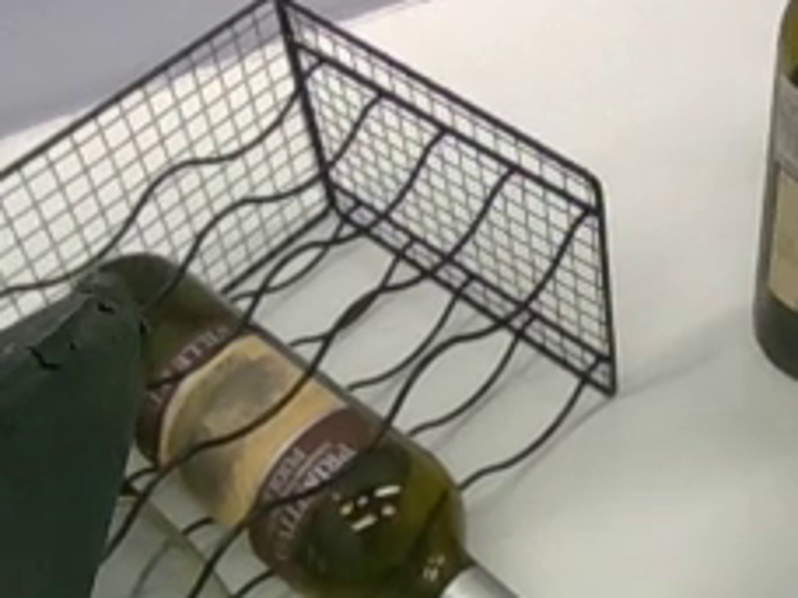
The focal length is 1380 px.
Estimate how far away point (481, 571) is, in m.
0.521
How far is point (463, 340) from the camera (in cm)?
67.0
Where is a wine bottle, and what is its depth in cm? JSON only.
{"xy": [288, 463], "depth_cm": 52.7}
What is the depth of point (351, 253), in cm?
71.5
